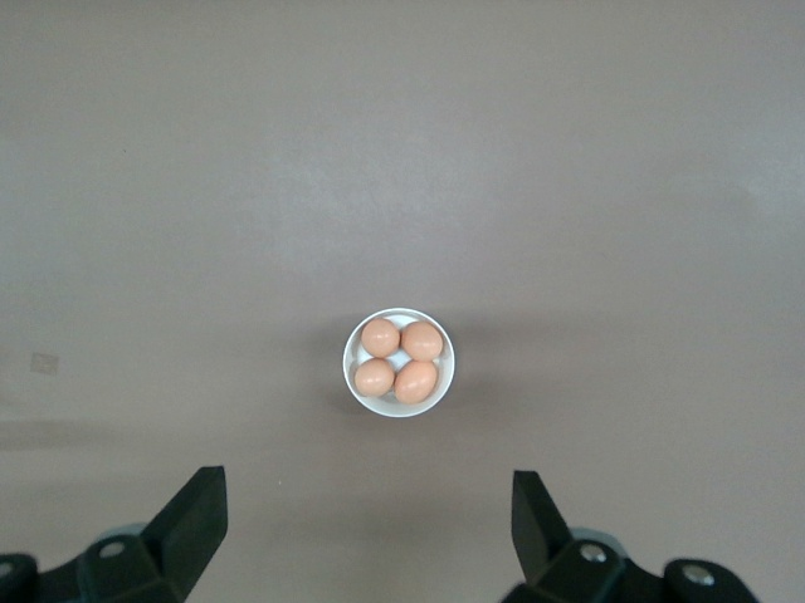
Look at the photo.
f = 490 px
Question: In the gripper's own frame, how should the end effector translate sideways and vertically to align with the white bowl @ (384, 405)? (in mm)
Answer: left 9 millimeters / down 93 millimeters

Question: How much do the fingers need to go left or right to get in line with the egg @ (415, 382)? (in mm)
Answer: right 25 millimeters

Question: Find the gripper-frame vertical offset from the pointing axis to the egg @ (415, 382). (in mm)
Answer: down 65 millimeters

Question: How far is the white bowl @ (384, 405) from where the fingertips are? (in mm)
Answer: about 371 millimeters

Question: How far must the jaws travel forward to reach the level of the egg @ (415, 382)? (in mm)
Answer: about 350 millimeters

